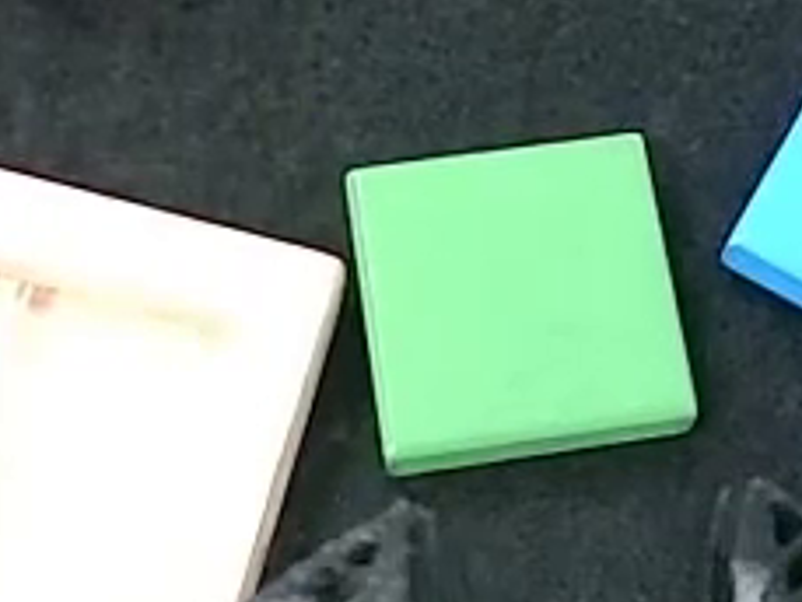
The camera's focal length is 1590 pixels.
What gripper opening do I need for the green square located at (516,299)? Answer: 35 mm.
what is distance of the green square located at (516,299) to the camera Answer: 180 mm.
